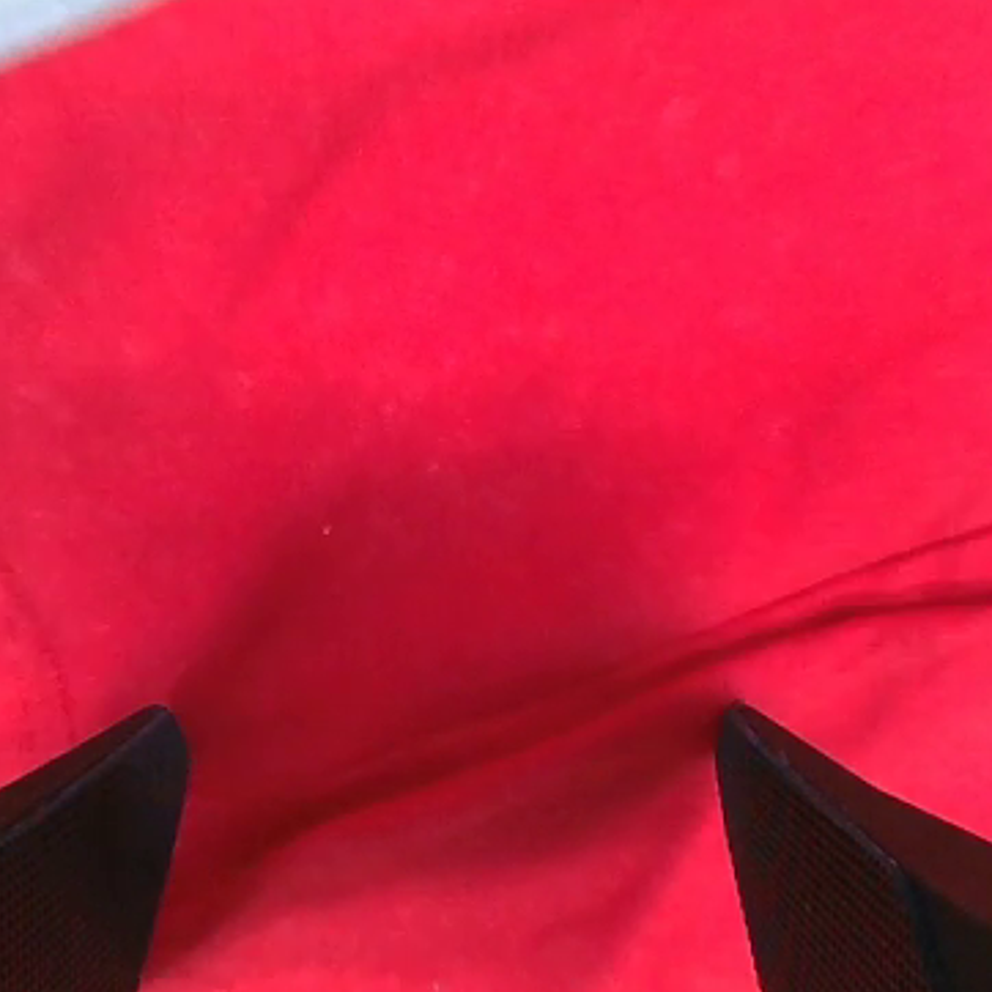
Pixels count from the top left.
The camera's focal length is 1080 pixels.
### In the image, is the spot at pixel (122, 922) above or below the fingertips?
Below.

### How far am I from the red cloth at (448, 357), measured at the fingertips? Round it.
Roughly 0.05 meters.

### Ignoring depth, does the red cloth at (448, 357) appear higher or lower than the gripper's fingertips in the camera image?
Higher.

